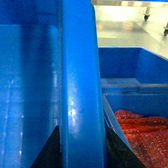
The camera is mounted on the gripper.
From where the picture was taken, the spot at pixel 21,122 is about 21.6 centimeters away.
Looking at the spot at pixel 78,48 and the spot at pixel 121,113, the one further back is the spot at pixel 121,113.
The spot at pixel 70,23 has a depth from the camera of 9.1 centimeters.
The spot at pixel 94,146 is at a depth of 7.4 centimeters.
